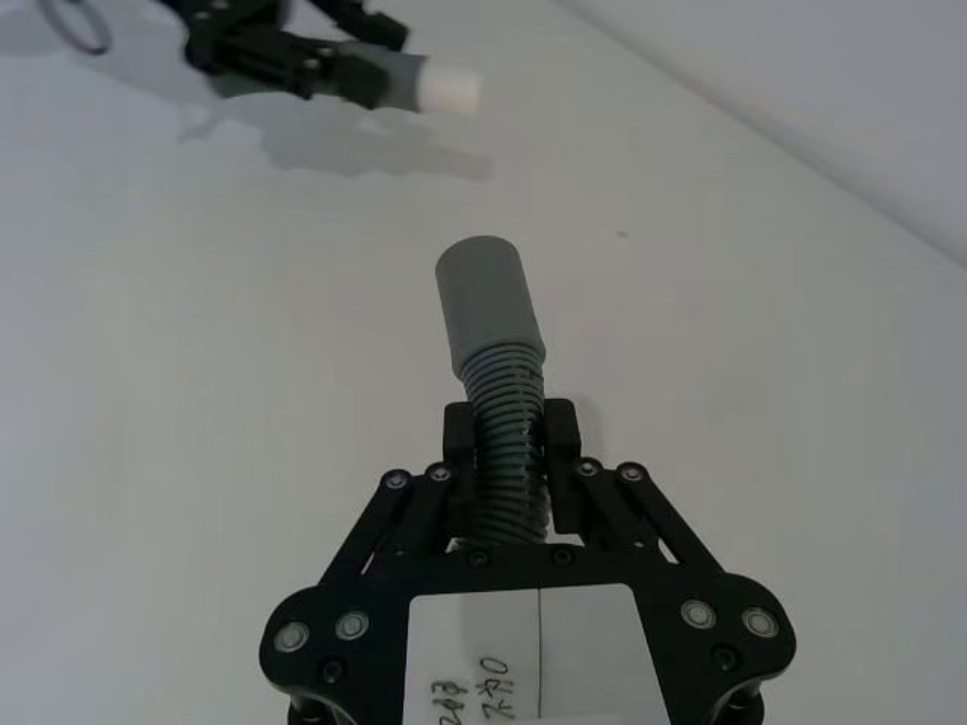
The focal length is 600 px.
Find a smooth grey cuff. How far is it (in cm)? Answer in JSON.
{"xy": [487, 310], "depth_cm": 17.7}
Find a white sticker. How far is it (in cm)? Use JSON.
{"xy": [537, 657], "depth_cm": 9.9}
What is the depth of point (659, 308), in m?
0.276
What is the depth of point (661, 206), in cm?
31.5
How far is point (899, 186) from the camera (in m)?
0.337
